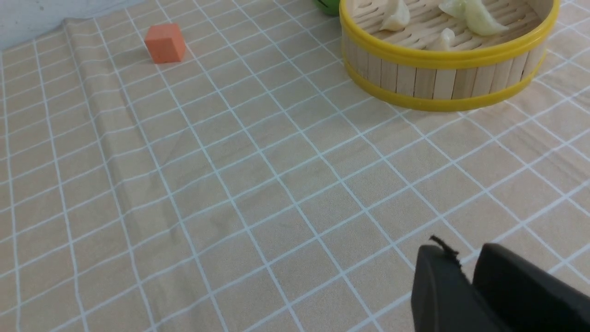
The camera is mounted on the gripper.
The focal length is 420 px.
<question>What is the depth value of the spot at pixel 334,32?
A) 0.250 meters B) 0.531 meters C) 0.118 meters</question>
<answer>B</answer>
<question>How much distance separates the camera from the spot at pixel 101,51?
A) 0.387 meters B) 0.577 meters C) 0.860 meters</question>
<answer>B</answer>
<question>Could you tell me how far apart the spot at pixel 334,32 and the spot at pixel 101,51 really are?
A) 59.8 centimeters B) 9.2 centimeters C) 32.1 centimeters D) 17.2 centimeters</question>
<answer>C</answer>
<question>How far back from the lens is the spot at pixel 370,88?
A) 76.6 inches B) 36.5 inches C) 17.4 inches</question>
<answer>C</answer>
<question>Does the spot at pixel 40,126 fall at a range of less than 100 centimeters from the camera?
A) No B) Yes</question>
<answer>B</answer>
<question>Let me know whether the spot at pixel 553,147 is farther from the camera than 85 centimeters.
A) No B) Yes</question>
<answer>A</answer>
